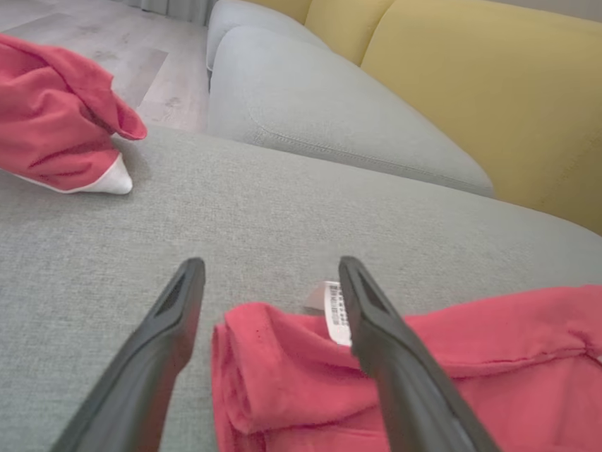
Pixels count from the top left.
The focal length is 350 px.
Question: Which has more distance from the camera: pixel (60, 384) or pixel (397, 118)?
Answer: pixel (397, 118)

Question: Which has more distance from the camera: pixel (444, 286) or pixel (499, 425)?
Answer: pixel (444, 286)

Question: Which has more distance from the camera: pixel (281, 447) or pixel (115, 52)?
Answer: pixel (115, 52)

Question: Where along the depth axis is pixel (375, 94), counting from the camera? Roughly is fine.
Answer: Roughly 0.92 m.

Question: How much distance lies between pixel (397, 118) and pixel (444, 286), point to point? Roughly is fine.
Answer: It comes to 0.61 m.

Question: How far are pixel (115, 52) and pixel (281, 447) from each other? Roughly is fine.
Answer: roughly 2.13 m

